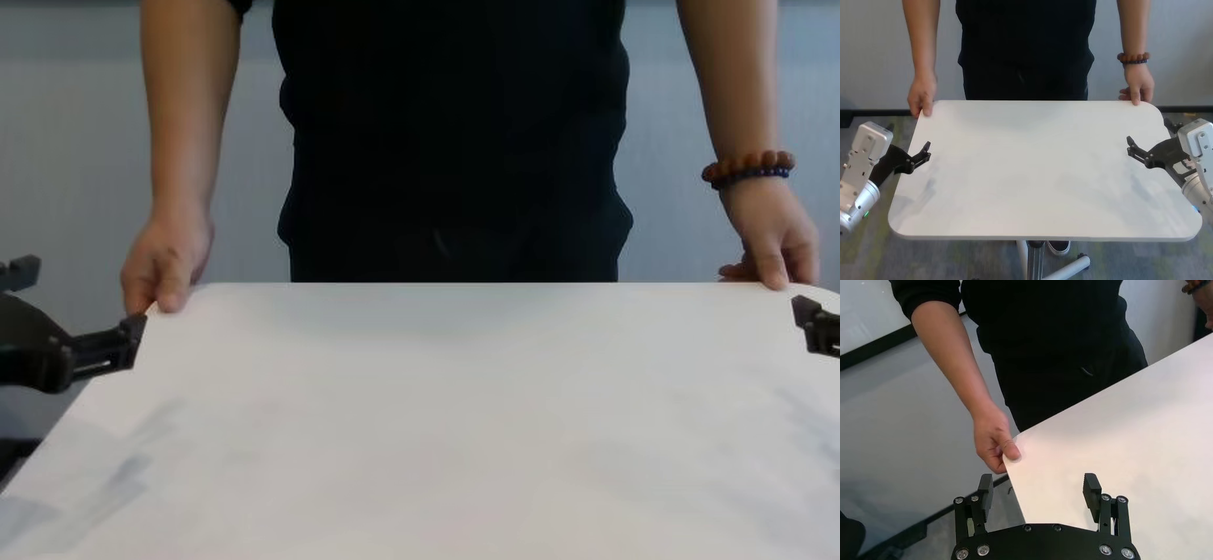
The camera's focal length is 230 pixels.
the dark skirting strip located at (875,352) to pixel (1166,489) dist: 116.7 cm
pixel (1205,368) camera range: 34.8 cm
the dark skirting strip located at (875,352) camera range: 99.3 cm
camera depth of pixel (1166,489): 21.6 cm
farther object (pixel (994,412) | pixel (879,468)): pixel (879,468)
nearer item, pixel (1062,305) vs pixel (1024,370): pixel (1062,305)
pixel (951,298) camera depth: 42.4 cm
